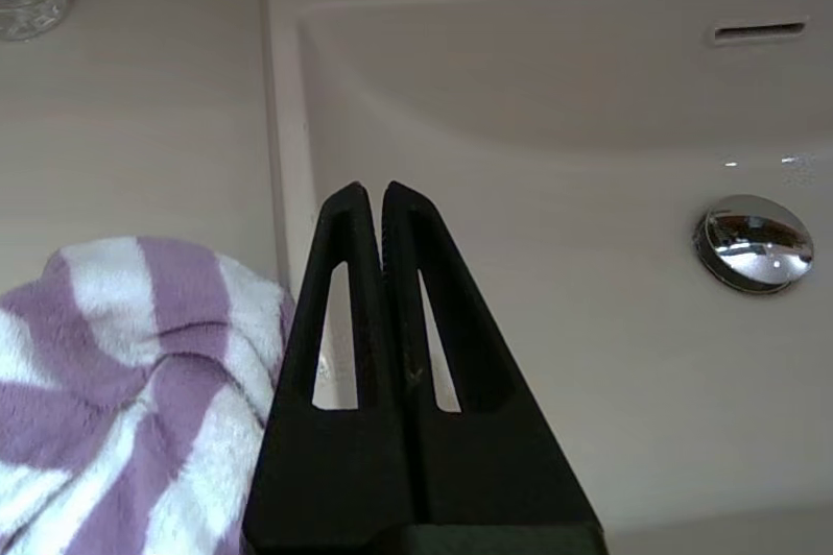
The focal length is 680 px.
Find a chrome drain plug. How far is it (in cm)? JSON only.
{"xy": [753, 240], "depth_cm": 41.8}
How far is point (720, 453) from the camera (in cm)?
35.9
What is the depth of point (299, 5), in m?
0.389
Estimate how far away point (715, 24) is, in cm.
42.5
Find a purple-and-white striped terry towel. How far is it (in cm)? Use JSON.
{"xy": [131, 344], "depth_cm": 26.0}
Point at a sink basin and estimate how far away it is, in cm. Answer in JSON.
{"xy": [586, 89], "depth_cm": 45.0}
